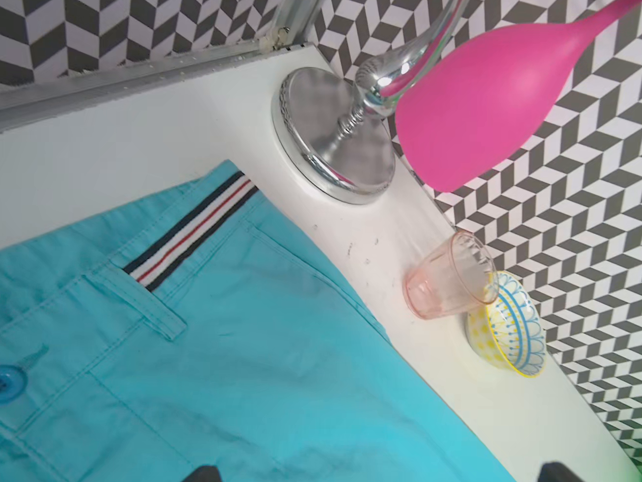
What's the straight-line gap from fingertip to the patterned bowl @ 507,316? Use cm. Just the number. 42
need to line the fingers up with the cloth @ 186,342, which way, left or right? left
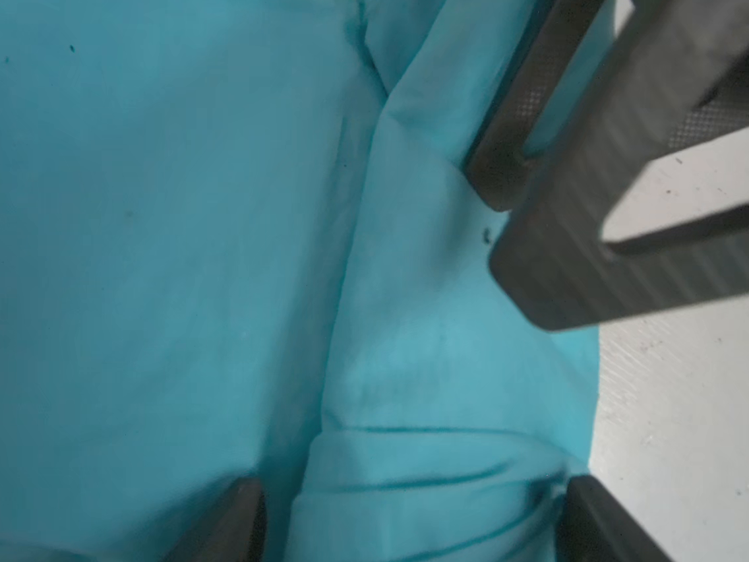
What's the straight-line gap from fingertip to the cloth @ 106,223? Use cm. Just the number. 10
